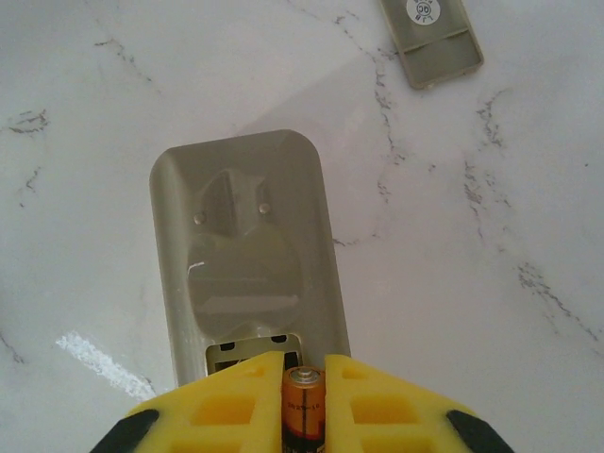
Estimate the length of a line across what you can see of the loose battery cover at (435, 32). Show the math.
Actual size ≈ 2.5 cm
Opposite edges: (396, 46), (469, 21)
Size in pixels = sqrt((469 - 396)^2 + (46 - 21)^2) = 77 px
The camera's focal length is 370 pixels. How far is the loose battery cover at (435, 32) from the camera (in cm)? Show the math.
Depth = focal length * actual size / size in pixels = 370 * 2.5 / 77 = 12.0 cm
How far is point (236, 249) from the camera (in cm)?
9.5
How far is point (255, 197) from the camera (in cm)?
9.7
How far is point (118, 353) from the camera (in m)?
0.117
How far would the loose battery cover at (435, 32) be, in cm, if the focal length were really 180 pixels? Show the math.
Depth = focal length * actual size / size in pixels = 180 * 2.5 / 77 = 5.8 cm
